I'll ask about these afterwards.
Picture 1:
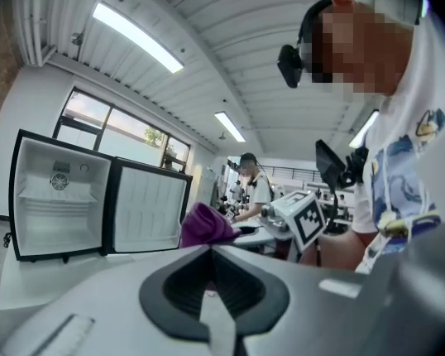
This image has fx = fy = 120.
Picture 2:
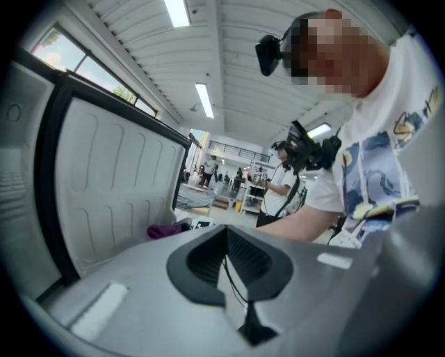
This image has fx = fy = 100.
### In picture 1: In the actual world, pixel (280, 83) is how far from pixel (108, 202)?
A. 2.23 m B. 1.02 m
A

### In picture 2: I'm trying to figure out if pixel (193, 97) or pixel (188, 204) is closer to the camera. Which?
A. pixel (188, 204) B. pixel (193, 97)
A

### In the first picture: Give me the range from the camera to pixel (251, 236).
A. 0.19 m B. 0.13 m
A

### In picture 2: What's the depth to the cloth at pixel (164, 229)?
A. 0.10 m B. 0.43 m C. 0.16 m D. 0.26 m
D

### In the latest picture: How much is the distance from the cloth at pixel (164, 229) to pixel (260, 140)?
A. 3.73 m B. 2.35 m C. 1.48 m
A

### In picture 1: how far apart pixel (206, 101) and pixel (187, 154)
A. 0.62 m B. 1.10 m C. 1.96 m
C

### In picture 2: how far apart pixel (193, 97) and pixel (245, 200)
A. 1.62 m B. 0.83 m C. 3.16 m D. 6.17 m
C

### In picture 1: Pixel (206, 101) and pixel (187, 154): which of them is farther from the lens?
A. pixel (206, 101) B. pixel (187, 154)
B

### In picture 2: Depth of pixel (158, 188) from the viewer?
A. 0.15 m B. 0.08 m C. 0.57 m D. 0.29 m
D

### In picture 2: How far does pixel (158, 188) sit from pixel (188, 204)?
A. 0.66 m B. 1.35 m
A

